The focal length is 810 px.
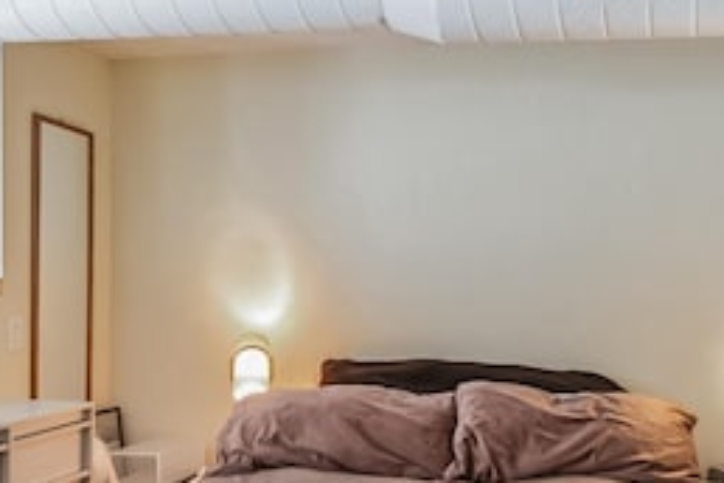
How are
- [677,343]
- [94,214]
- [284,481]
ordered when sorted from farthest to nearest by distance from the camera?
1. [94,214]
2. [677,343]
3. [284,481]

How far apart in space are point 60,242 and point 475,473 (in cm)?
200

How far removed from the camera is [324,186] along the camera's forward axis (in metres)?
3.61

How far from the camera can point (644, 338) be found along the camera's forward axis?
322 centimetres

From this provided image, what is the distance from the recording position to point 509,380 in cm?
319

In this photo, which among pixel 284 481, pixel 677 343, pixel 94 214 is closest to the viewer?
pixel 284 481

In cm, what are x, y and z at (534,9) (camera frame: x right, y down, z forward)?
(51, -67, 238)

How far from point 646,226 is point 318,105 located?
1499mm

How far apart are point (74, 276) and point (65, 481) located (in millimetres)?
978

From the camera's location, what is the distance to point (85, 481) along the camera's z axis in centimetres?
309

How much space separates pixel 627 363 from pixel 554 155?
92cm

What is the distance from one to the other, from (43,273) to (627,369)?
7.89ft

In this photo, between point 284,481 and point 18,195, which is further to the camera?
point 18,195

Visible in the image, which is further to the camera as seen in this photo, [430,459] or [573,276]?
[573,276]

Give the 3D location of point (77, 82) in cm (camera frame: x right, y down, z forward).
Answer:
(-117, -65, 369)

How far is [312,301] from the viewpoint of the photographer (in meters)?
3.58

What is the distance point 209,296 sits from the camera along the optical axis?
3.72m

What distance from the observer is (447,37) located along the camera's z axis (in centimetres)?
253

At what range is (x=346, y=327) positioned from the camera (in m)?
3.53

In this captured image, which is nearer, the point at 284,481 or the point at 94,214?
the point at 284,481

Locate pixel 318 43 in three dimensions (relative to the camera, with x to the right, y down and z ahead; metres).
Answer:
(-0.16, -0.83, 3.62)

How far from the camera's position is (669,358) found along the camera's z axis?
3.19 metres

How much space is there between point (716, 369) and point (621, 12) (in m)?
1.59
